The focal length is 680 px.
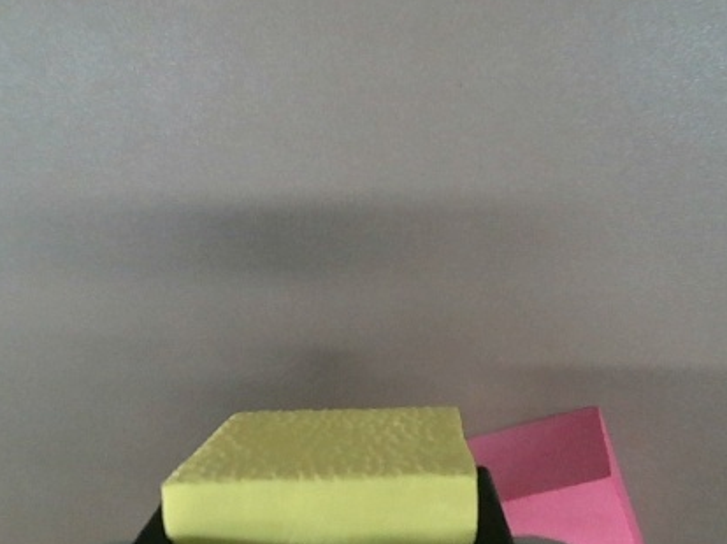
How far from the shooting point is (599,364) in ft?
0.84

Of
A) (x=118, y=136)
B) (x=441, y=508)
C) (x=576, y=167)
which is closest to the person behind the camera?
(x=441, y=508)

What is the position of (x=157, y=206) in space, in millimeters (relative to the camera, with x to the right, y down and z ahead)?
(-89, -29, 294)

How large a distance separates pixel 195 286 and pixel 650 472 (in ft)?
0.65

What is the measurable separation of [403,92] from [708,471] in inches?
7.21

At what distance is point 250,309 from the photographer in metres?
0.29

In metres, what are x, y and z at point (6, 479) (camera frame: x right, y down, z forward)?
(-0.177, 0.103, 0.342)

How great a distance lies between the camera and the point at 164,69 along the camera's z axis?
0.28 metres

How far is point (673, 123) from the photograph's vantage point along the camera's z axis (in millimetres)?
234

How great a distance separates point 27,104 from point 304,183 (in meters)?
0.14

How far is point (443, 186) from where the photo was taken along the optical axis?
0.26m

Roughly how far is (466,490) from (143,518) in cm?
24.7

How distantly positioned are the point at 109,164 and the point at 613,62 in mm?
210

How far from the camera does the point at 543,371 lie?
262 millimetres

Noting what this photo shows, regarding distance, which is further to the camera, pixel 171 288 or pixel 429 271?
pixel 171 288

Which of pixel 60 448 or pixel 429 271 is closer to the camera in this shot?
pixel 429 271

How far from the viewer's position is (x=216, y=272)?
29.1cm

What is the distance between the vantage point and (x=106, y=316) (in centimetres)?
31.0

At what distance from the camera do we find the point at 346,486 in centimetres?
12.3

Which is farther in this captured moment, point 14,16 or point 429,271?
point 14,16

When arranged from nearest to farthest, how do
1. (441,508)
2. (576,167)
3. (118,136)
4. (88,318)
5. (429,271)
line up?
(441,508) → (576,167) → (429,271) → (118,136) → (88,318)

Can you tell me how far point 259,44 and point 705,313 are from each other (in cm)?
19.8

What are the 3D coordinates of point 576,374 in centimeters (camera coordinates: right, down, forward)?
(8.1, 3.9, 25.9)
